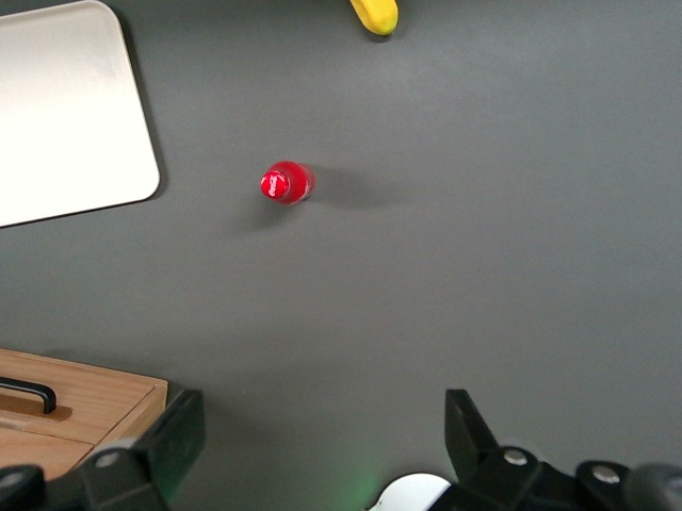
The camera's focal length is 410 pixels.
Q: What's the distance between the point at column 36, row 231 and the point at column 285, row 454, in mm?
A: 521 millimetres
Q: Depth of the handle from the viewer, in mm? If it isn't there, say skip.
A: 532 millimetres
